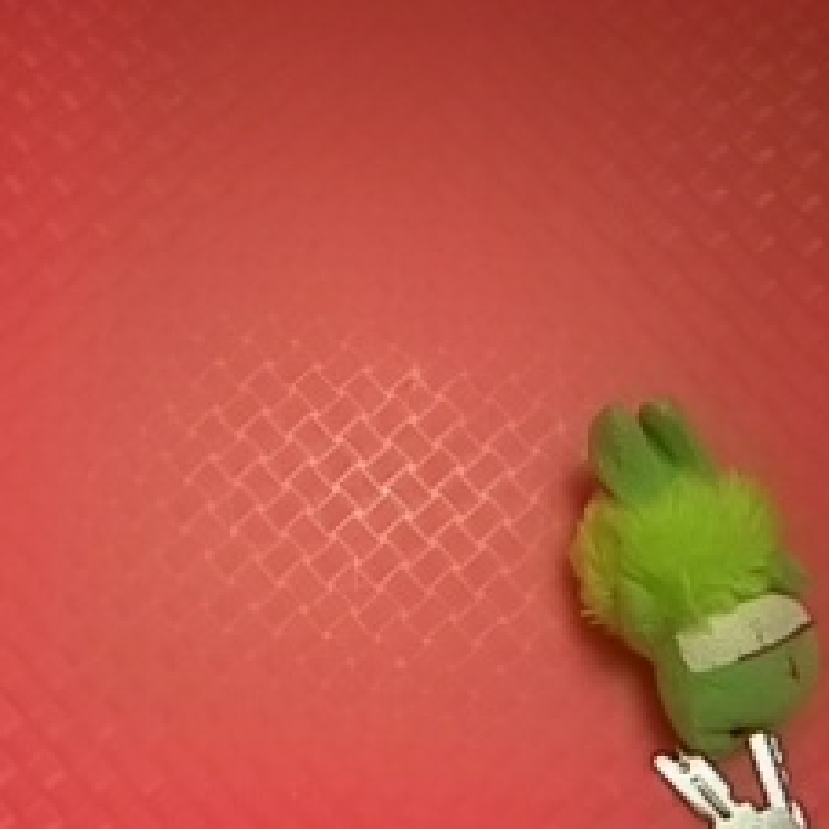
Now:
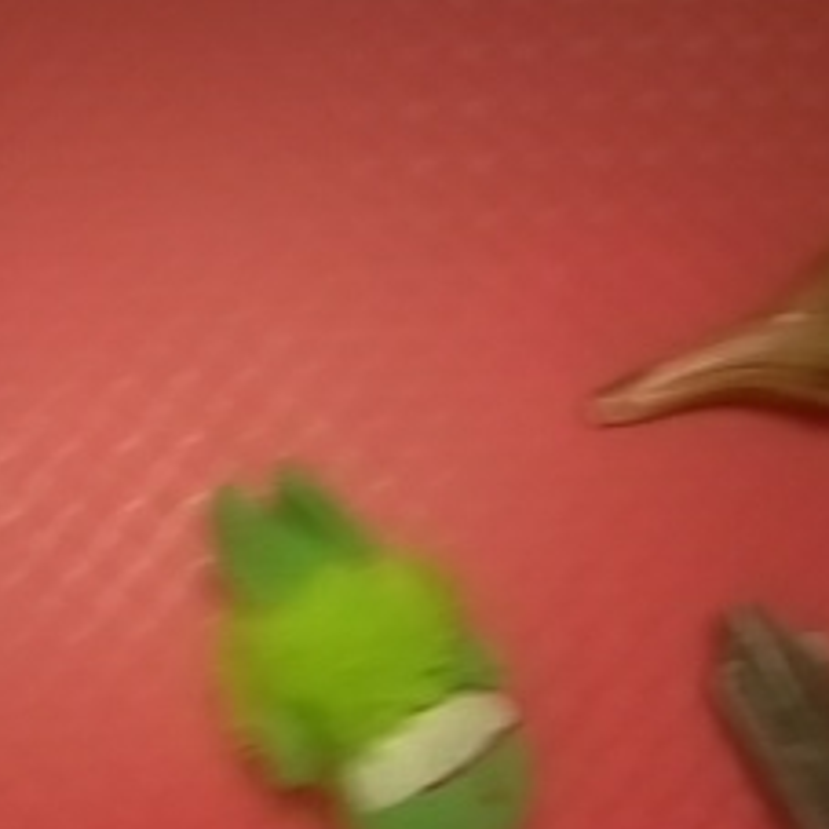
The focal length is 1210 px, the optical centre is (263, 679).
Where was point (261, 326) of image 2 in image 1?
[626, 304]
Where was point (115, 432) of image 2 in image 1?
[501, 369]
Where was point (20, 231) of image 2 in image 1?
[444, 206]
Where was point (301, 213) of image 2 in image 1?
[667, 222]
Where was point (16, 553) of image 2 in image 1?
[411, 451]
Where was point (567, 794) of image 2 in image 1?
[828, 702]
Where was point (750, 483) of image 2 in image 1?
out of view
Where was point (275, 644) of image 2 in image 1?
[638, 530]
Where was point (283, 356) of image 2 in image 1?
[640, 328]
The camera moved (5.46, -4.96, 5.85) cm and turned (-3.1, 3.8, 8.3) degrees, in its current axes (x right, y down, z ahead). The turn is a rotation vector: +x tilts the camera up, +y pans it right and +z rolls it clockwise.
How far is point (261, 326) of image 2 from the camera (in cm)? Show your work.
Match in image 1: (626, 304)
Lens distortion: small
With the camera's turn undone = (626, 304) rotated by (3.1, -3.8, -8.3) degrees = (484, 195)
Shift in x = 484 - 261 = 223 px
Pixels from centre = 484 - 263 = 221 px
Depth = (focal length × move right - pixels from centre × move ahead) / shift = (1210 × 5.46 - 221 × 5.85) / 223 = (6606.6 - 1292.85) / 223 = 5313.75 / 223 = 23.8 cm
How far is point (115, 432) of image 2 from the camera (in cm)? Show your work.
Match in image 1: (501, 369)
Lens distortion: small
With the camera's turn undone = (501, 369) rotated by (3.1, -3.8, -8.3) degrees = (370, 276)
Shift in x = 370 - 115 = 255 px
Pixels from centre = 370 - 263 = 107 px
Depth = (focal length × move right - pixels from centre × move ahead) / shift = (1210 × 5.46 - 107 × 5.85) / 255 = (6606.6 - 625.95) / 255 = 5980.65 / 255 = 23.5 cm
